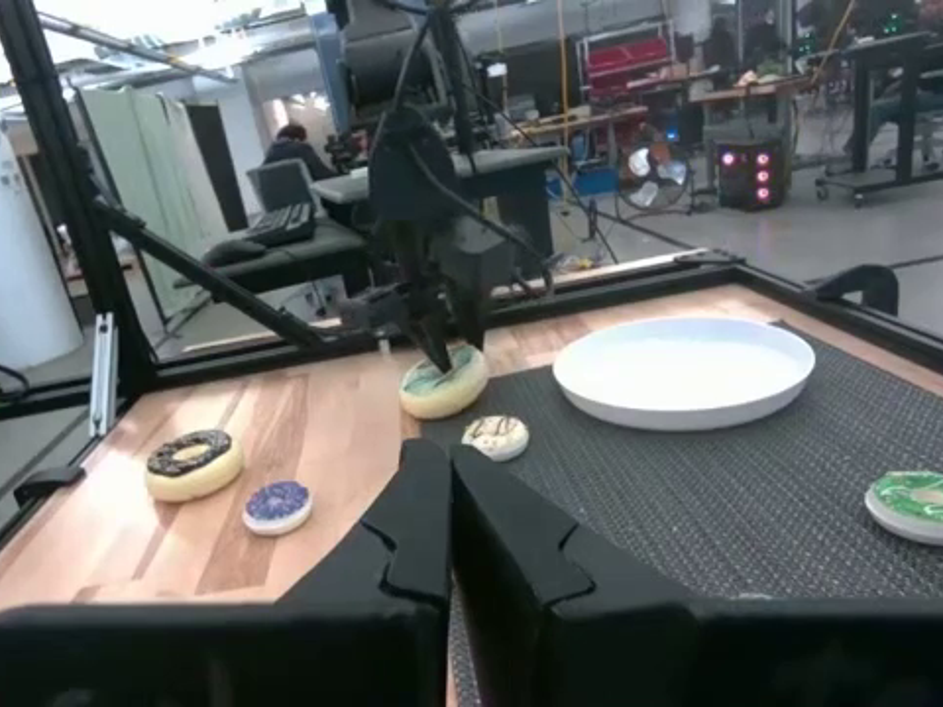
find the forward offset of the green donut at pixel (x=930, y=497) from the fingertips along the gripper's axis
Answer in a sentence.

Projected onto the approach axis, the distance from the fingertips to the green donut at pixel (x=930, y=497) comes to 18 cm.

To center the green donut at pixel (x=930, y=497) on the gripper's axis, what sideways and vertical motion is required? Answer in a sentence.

In the end effector's frame, pointing the fingers straight at the green donut at pixel (x=930, y=497) calls for a shift of 26 cm to the right and 12 cm down.

